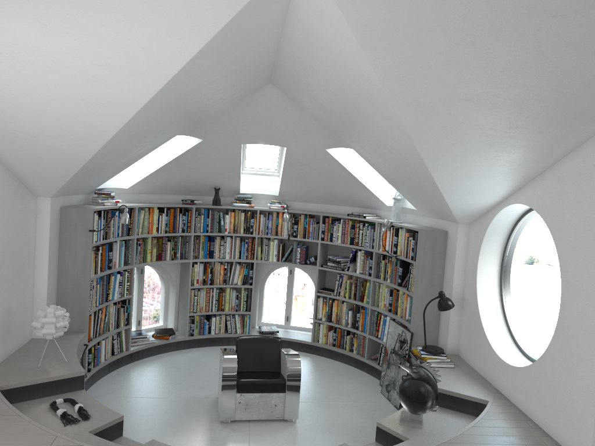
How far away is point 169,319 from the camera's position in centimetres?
760

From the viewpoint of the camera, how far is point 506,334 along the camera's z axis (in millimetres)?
5195

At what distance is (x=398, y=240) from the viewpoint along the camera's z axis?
6.52 metres

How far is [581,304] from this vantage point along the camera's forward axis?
3.75m

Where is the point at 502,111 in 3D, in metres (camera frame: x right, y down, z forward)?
(1.37, -0.64, 3.44)

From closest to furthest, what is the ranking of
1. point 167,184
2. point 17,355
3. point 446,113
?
point 446,113
point 17,355
point 167,184

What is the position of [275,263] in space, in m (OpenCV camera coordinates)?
(-0.33, 0.83, 7.56)

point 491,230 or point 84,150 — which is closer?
point 84,150

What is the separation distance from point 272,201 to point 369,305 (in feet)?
6.73

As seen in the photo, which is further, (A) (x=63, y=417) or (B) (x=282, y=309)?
(B) (x=282, y=309)

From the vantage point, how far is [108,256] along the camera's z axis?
6191 millimetres

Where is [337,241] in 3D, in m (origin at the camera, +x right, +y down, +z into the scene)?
(0.56, 0.48, 7.27)

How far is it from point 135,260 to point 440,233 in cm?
383

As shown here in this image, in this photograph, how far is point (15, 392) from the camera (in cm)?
428

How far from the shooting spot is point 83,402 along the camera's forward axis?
4381 mm

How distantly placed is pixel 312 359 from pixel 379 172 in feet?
9.61

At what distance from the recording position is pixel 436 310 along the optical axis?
237 inches

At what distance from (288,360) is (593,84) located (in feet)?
12.4

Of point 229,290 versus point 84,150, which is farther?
point 229,290

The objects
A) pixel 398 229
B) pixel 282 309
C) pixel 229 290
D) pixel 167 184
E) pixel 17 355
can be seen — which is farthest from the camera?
pixel 282 309

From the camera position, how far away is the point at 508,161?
13.6 feet

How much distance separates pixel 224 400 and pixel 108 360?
6.13 ft

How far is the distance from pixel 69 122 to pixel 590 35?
3381 millimetres
